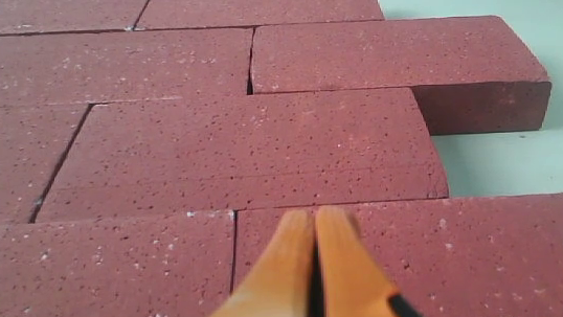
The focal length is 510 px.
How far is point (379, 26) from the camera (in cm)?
47.7
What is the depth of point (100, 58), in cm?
44.0
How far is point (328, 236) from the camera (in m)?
0.099
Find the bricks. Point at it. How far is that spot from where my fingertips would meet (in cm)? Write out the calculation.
Where the fingertips would meet: at (317, 246), depth ≈ 12.0 cm
Bricks: at (248, 146), depth ≈ 33.7 cm
Forward = object depth − fingertip depth = 33.7 − 12.0 = 21.7 cm
Right of the fingertips ≈ -4.6 cm
Down from the fingertips ≈ -0.8 cm
Straight-line distance = √(forward² + right² + down²) = √(21.7² + (-4.6)² + (-0.8)²) = 22.2 cm
